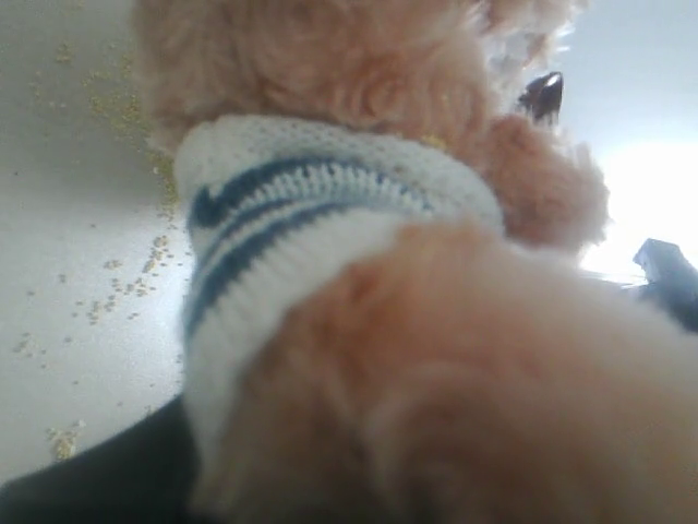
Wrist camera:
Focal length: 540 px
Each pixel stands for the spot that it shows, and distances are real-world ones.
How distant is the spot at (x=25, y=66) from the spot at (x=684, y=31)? Close to 0.884 m.
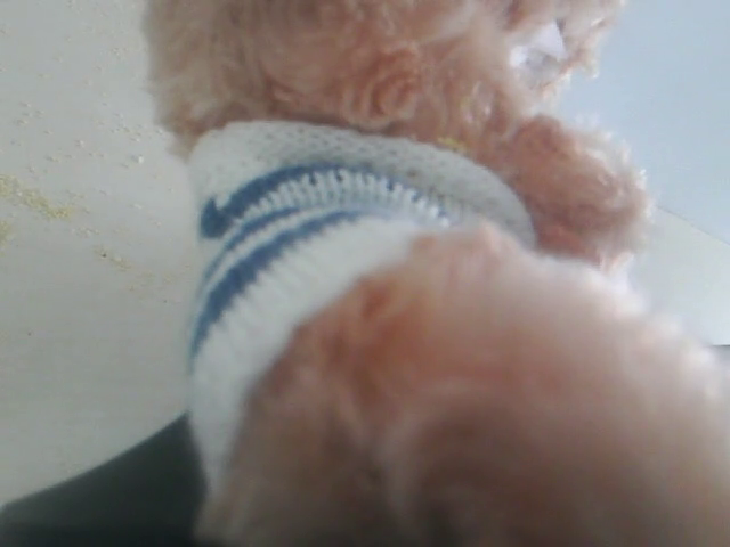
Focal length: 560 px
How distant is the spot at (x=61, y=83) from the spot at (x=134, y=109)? Close to 0.041 m.
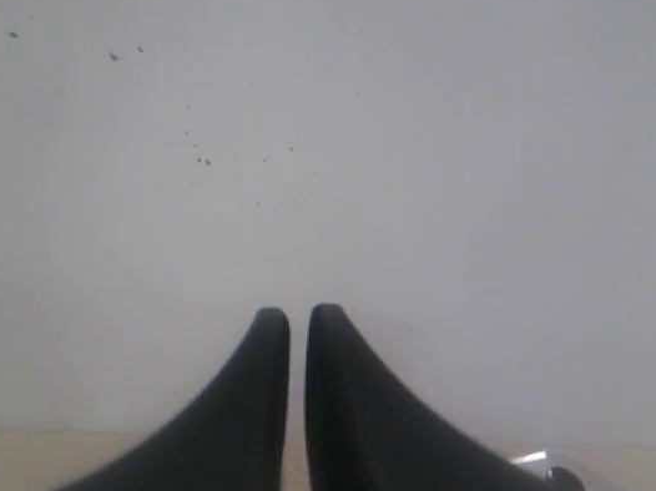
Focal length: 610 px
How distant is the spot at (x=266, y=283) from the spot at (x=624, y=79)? Close to 0.448 m.
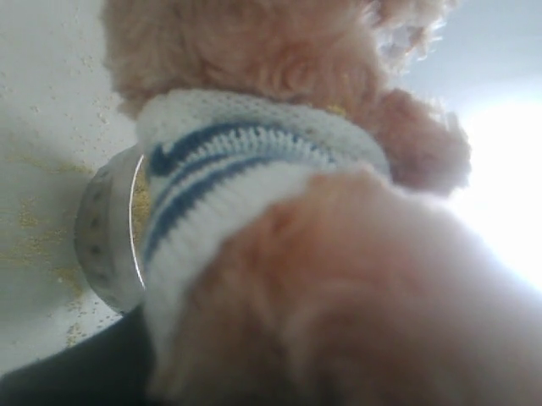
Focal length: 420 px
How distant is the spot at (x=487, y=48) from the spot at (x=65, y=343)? Close to 0.870 m.
